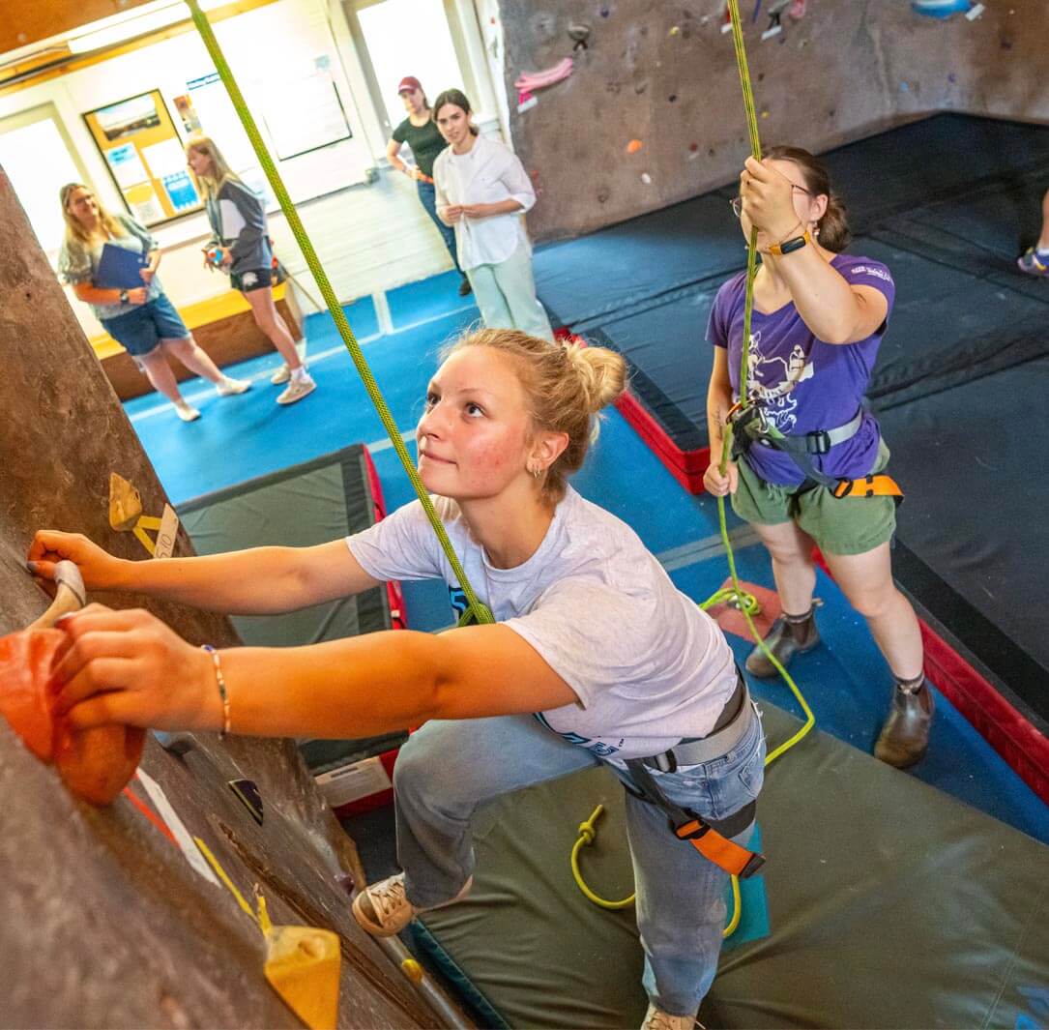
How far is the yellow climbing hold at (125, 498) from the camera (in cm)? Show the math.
Edge pixels: (116, 473), (116, 531)
True size ≈ 11.4 cm
Size in pixels = 531 − 473 = 58 px
Focal length ≈ 790 px
Distance = focal length × true size / size in pixels = 790 × 11.4 / 58 = 155.3 cm
